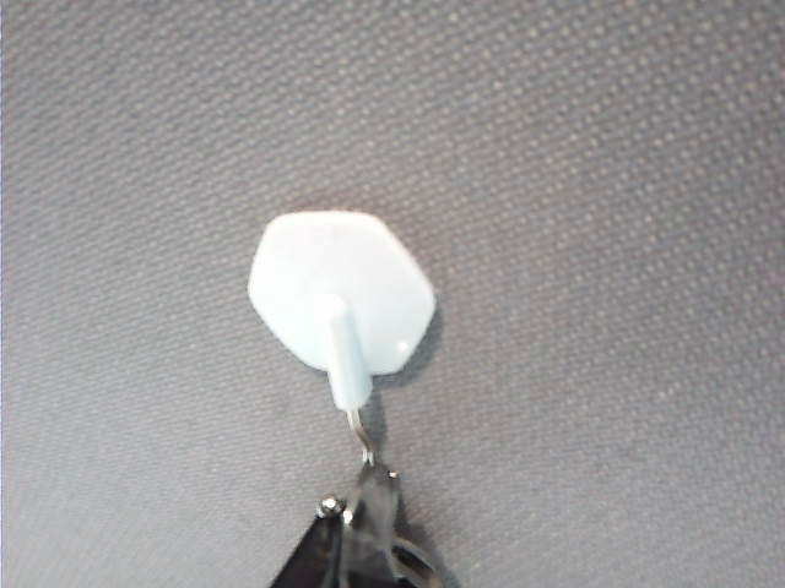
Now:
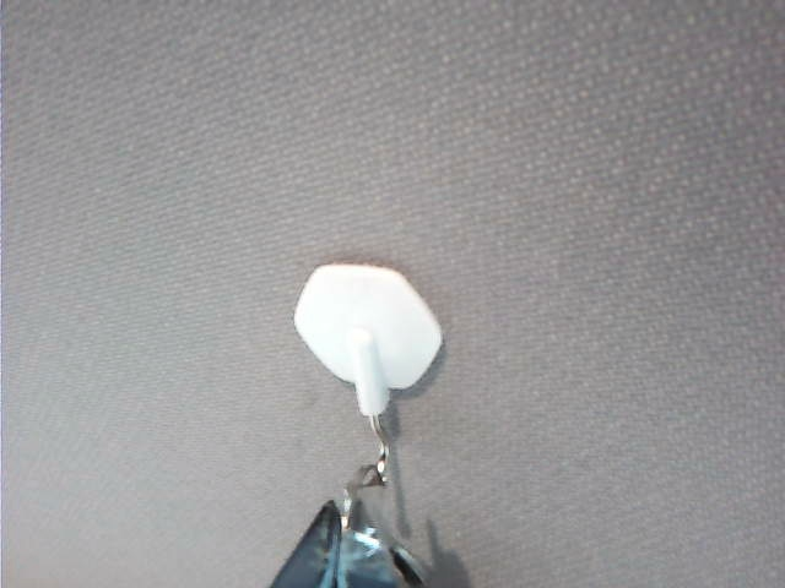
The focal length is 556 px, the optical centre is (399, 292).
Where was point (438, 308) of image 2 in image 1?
[428, 258]
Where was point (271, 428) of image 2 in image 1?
[237, 450]
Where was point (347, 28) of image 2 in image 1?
out of view
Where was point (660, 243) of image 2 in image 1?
[712, 121]
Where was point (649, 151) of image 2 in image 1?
out of view
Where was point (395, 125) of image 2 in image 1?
[353, 2]
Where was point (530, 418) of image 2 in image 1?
[556, 397]
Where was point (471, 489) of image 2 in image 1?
[489, 504]
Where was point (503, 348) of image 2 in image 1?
[515, 303]
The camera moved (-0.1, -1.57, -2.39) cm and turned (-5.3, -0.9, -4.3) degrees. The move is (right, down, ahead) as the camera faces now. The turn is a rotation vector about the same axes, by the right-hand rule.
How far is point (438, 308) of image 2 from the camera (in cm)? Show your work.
In image 1: (428, 258)
Lens distortion: small
With the camera's turn undone = (428, 258) rotated by (5.3, 0.9, 4.3) degrees = (442, 209)
Shift in y = 209 - 308 = -99 px
Pixels from centre = 209 - 292 = -83 px
Depth = (focal length * move down - pixels from centre * move ahead) / shift = (556 * (-1.57) - (-83) * (-2.39)) / (-99) = (-872.92 - 198.37) / (-99) = -1071.29 / (-99) = 10.8 cm
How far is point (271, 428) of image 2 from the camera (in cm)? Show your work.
In image 1: (237, 450)
Lens distortion: small
With the camera's turn undone = (237, 450) rotated by (5.3, 0.9, 4.3) degrees = (240, 383)
Shift in y = 383 - 428 = -45 px
Pixels from centre = 383 - 292 = 91 px
Depth = (focal length * move down - pixels from centre * move ahead) / shift = (556 * (-1.57) - 91 * (-2.39)) / (-45) = (-872.92 - (-217.49)) / (-45) = -655.43 / (-45) = 14.6 cm
